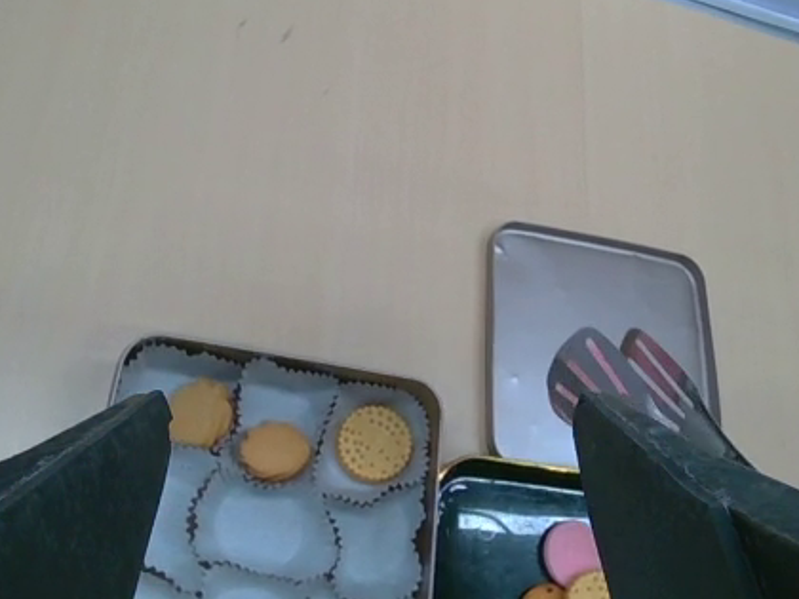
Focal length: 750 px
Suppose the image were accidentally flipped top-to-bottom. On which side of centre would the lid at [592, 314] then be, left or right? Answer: Right
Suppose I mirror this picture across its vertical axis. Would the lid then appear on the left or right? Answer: Left
